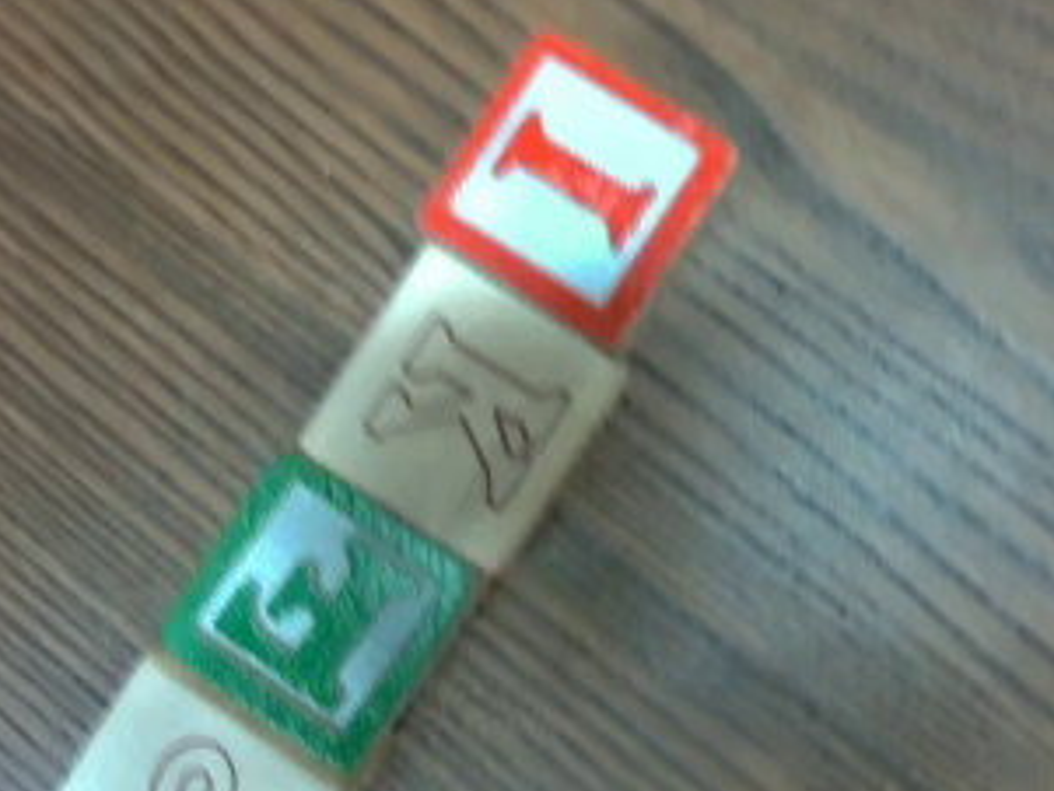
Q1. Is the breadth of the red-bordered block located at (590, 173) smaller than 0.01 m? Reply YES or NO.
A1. NO

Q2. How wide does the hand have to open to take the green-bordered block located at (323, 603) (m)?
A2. roughly 0.030 m

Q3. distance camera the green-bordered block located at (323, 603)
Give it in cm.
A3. About 13.8 cm from the camera.

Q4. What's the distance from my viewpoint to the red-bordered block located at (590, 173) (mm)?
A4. 139 mm or so.

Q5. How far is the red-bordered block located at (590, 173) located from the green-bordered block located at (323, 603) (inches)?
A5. The distance is about 2.4 in.

